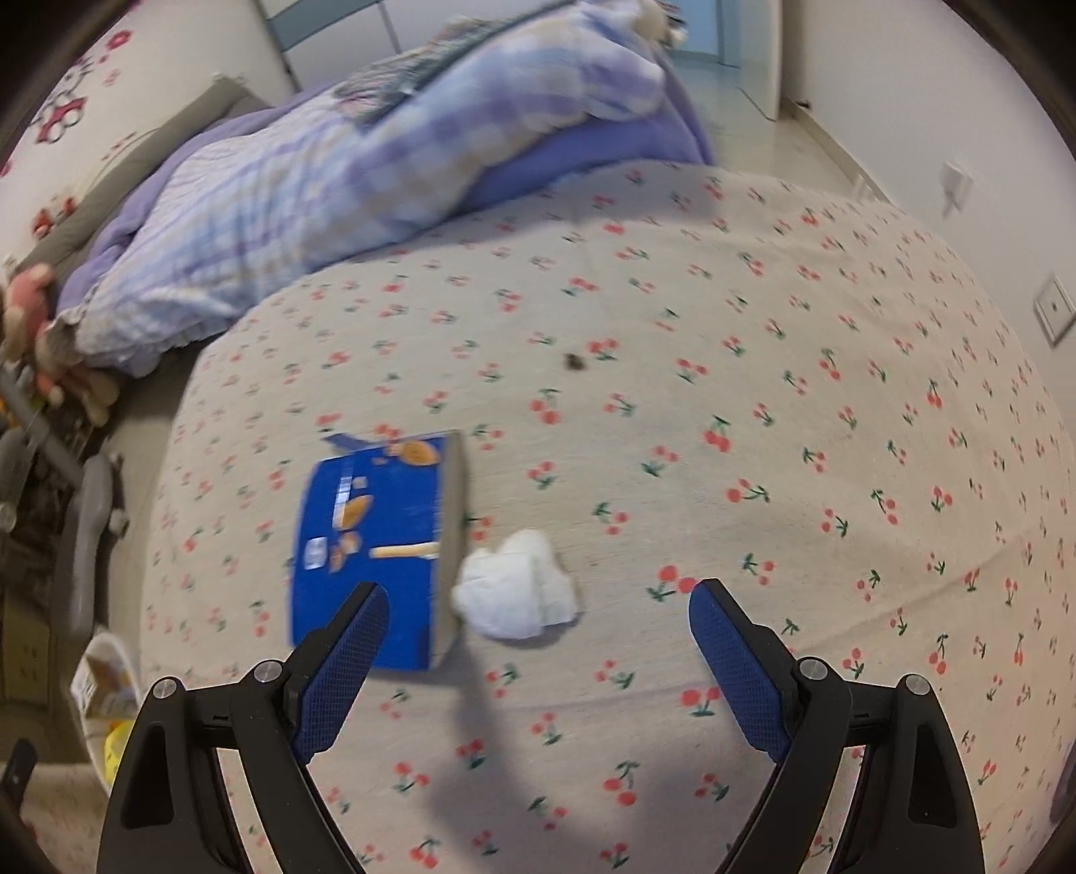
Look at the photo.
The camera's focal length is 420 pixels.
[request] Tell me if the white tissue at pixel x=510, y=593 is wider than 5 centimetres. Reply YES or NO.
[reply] NO
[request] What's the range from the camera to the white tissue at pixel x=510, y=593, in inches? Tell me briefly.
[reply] The distance from the camera to the white tissue at pixel x=510, y=593 is 5.3 inches.
